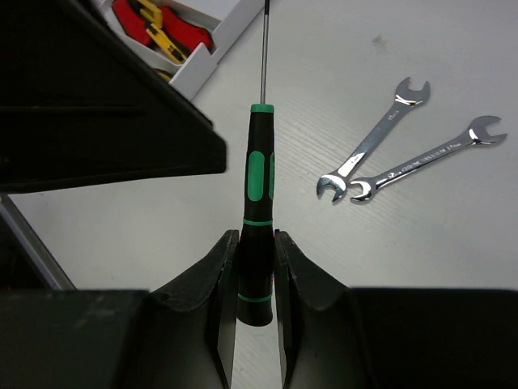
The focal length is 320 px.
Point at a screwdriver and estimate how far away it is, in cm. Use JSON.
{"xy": [256, 242], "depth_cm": 13.3}
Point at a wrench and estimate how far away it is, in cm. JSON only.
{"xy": [409, 99], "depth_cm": 31.7}
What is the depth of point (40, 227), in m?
0.42
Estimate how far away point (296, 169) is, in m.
0.33
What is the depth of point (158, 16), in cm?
41.9
